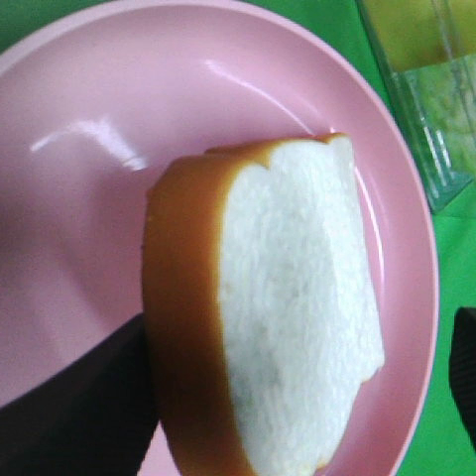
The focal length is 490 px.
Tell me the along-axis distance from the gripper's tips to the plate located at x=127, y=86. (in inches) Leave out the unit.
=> 2.5
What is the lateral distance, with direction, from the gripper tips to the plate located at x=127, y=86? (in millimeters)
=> left: 57
